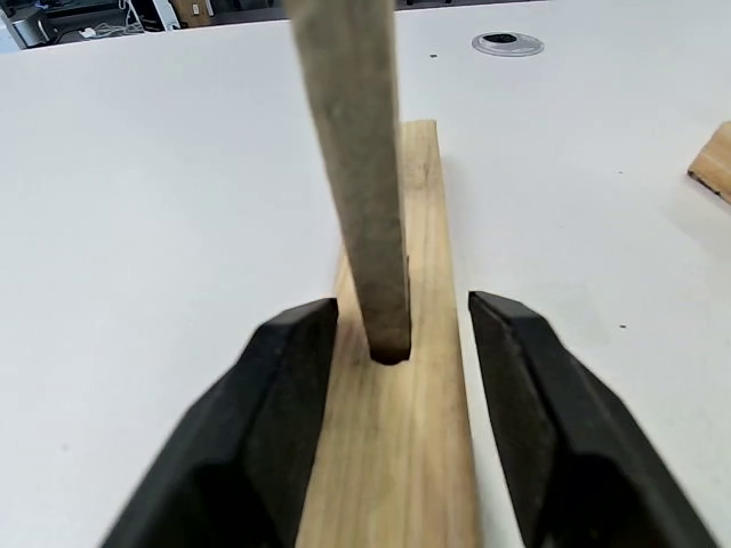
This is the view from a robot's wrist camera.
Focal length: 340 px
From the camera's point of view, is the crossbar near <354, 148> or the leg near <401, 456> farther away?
The leg.

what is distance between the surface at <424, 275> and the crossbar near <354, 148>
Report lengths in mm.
67 millimeters.

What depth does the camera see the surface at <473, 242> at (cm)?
17.8 centimeters.

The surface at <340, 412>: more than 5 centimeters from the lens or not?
Yes.

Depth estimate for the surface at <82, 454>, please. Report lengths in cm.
12.4 centimeters.

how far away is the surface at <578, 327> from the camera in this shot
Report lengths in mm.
146 millimeters.

